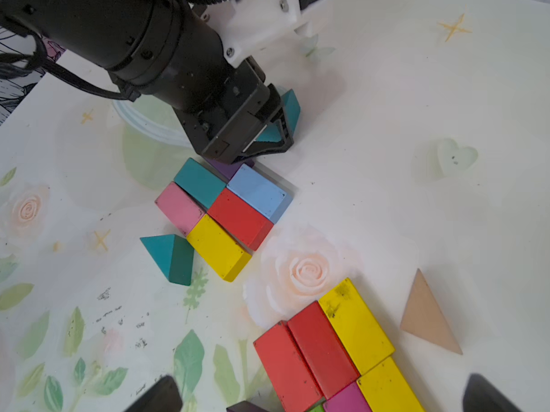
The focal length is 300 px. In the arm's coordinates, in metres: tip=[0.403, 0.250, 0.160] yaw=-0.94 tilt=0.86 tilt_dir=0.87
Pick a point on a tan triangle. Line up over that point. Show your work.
Tan triangle: at (423, 322)
Going straight down, the gripper lands at: (371, 362)
Offset right in the picture: about 0.037 m
Offset up in the picture: about 0.025 m
Picture right, in the arm's axes = (cos(yaw), sin(yaw)) = (cos(-0.94), sin(-0.94)) = (0.590, -0.808)
Picture up, in the arm's axes = (-sin(yaw), cos(yaw)) = (0.808, 0.590)
Move = offset right * picture right + offset up * picture up = 0.037 * (0.590, -0.808) + 0.025 * (0.808, 0.590) = (0.042, -0.015) m
Target = tip + move = (0.403, 0.250) + (0.042, -0.015) = (0.445, 0.235) m
Distance to move = sqrt(0.042^2 + (-0.015)^2) = 0.045 m
Lined up to begin with (within 0.02 m)? 0.045 >= 0.02, so no
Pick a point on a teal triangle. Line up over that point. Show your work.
Teal triangle: at (160, 245)
Going straight down, the gripper lands at: (371, 362)
Offset right in the picture: about -0.183 m
Offset up in the picture: about 0.087 m
Picture right, in the arm's axes = (cos(yaw), sin(yaw)) = (cos(-0.94), sin(-0.94)) = (0.590, -0.808)
Picture up, in the arm's axes = (-sin(yaw), cos(yaw)) = (0.808, 0.590)
Move = offset right * picture right + offset up * picture up = -0.183 * (0.590, -0.808) + 0.087 * (0.808, 0.590) = (-0.038, 0.199) m
Target = tip + move = (0.403, 0.250) + (-0.038, 0.199) = (0.365, 0.449) m
Distance to move = sqrt((-0.038)^2 + 0.199^2) = 0.203 m
Lined up to begin with (within 0.02 m)? 0.203 >= 0.02, so no
